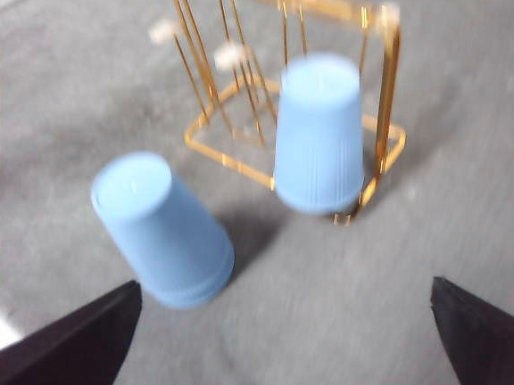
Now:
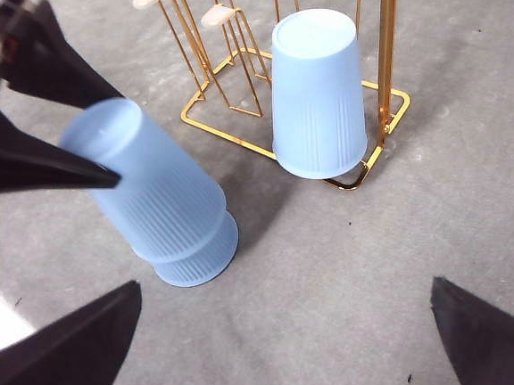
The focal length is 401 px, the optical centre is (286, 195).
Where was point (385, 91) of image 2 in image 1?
[383, 132]
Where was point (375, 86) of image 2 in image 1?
[373, 125]
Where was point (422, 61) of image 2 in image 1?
[419, 102]
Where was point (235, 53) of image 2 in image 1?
[241, 83]
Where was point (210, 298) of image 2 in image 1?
[203, 320]
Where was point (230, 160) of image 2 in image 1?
[230, 184]
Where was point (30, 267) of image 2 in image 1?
[25, 278]
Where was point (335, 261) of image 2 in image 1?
[328, 290]
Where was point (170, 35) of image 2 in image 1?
[179, 58]
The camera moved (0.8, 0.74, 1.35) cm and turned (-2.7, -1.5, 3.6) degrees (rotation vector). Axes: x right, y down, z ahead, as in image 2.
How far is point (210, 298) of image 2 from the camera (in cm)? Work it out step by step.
Same point in image 1: (203, 320)
Lens distortion: small
Corrected for the turn = (203, 320) rotated by (2.7, 1.5, -3.6) degrees = (222, 304)
Parallax in x = 222 - 210 = 12 px
Pixels from centre = 222 - 286 = -64 px
Depth = (focal length * move right - pixels from centre * move ahead) / parallax = (401 * 0.8 - (-64) * 1.35) / 12 = (320.8 - (-86.4)) / 12 = 407.2 / 12 = 33.9 cm
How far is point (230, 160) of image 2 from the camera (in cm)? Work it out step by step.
Same point in image 1: (230, 184)
Lens distortion: small
Corrected for the turn = (230, 184) rotated by (2.7, 1.5, -3.6) degrees = (239, 168)
Parallax in x = 239 - 230 = 9 px, too small to triangulate
Depth by eye: about 41.3 cm
